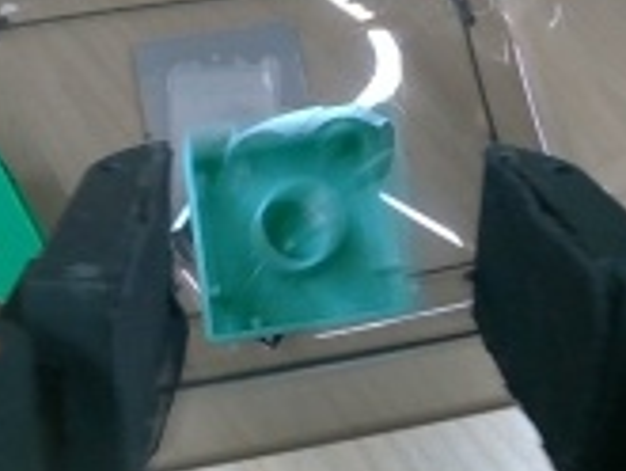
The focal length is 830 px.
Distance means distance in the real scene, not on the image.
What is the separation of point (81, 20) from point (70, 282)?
0.659 feet

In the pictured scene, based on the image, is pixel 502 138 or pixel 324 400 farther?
pixel 502 138

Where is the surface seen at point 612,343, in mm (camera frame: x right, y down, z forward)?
(26, 9, 74)

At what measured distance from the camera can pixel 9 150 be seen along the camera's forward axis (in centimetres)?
23.9

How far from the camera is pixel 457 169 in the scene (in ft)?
0.84

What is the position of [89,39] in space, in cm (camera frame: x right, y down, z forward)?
(-7.0, -6.1, 24.9)

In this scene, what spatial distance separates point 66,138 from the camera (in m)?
0.24

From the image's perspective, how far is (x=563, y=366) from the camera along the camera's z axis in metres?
0.08

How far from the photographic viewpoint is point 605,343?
0.243 ft

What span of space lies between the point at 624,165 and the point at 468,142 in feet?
0.16

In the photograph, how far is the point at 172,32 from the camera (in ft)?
0.83

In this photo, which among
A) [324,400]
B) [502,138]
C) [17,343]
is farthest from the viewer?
[502,138]

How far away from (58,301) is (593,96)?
23.3cm

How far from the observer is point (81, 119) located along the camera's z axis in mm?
244

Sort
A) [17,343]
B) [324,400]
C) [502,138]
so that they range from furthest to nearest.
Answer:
[502,138], [324,400], [17,343]

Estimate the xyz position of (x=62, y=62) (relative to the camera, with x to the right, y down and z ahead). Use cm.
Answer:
(-7.8, -5.3, 24.7)

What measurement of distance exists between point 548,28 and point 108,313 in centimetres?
23.5

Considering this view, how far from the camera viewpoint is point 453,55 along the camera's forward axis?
0.865ft

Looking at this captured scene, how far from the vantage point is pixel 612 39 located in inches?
10.76

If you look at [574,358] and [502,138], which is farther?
[502,138]

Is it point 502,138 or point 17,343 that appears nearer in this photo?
point 17,343

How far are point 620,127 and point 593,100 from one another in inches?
0.46

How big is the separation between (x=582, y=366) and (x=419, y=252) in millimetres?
172
